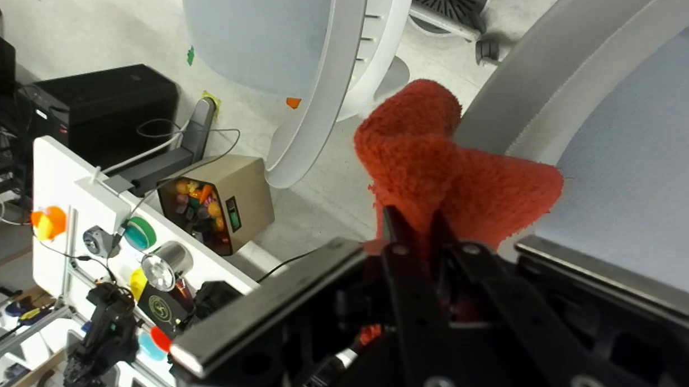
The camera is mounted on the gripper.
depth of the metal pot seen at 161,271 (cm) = 91.4
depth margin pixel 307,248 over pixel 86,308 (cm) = 43.7
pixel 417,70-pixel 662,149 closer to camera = pixel 662,149
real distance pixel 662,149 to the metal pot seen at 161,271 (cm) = 95.6
